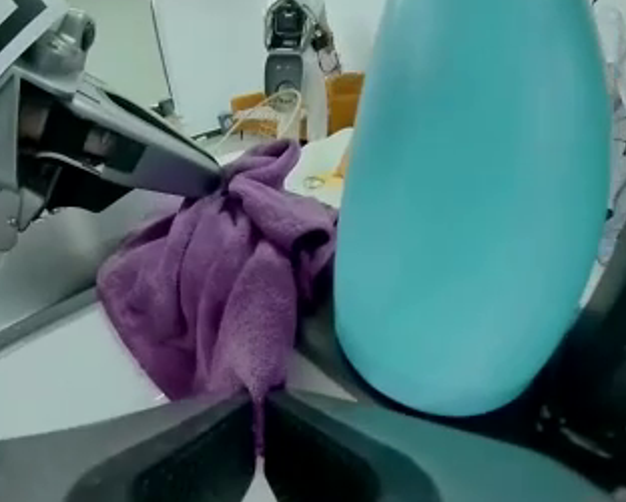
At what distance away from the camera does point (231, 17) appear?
3.46 metres

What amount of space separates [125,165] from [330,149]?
198.6 centimetres

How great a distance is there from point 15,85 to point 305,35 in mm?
2524

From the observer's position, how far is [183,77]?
3.56m

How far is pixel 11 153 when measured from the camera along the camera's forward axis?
97 mm

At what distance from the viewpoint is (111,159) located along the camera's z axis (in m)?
0.14

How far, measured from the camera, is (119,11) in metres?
2.67

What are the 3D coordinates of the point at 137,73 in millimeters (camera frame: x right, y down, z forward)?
(-2228, -2360, 3196)

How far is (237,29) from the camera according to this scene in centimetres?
350.9

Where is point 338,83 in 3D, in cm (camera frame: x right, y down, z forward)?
(28.3, -160.9, 273.8)

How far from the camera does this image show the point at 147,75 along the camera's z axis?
330.0 cm

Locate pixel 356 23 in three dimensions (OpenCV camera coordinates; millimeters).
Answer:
(494, -2186, 2557)

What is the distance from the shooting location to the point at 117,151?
0.453 ft

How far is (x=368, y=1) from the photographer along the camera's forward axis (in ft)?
7.75
